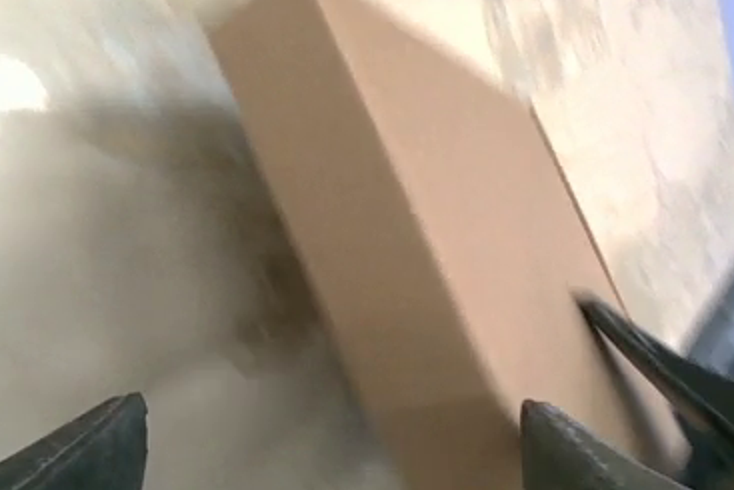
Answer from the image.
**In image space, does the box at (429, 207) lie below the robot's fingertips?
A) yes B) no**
B)

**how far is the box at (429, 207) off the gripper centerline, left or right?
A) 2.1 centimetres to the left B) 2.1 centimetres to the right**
B)

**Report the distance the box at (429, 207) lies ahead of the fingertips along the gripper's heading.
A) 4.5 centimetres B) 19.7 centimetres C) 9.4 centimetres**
A)

